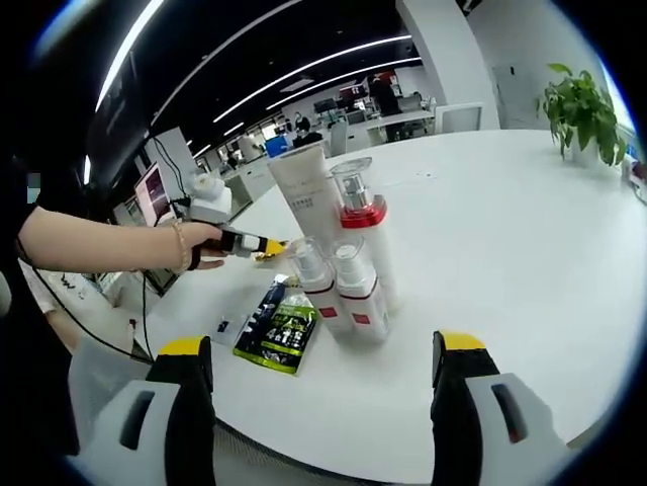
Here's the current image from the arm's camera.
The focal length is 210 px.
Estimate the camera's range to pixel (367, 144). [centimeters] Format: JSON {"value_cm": 218.4}
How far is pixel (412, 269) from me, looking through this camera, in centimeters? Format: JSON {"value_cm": 27.1}
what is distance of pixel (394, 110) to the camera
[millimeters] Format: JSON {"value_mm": 3079}
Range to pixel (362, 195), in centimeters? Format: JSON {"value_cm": 16.7}
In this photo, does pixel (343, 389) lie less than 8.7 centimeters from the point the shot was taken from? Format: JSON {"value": false}
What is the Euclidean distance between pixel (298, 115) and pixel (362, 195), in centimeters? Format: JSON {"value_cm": 590.4}
